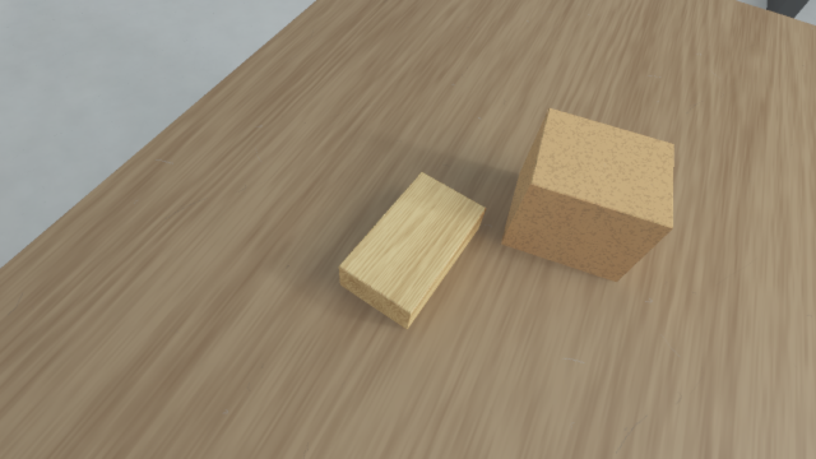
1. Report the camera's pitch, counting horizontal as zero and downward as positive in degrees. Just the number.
57
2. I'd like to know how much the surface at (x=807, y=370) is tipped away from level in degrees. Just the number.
0
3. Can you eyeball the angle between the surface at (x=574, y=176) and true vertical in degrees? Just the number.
90
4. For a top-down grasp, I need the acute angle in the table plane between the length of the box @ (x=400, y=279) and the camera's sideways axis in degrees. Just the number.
56
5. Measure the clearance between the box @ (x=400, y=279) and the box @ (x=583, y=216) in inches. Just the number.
0.9
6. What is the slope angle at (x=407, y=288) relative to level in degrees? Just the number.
0
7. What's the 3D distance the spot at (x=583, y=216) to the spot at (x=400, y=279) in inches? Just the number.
5.6
